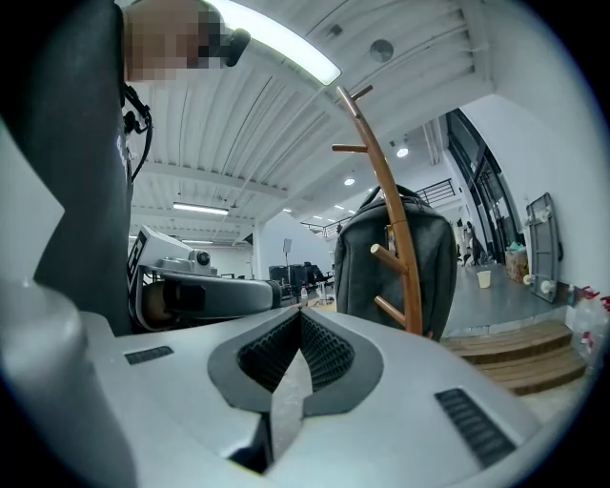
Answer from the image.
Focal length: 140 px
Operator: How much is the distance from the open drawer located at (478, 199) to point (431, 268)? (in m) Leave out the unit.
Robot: Not found
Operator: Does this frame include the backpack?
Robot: Yep
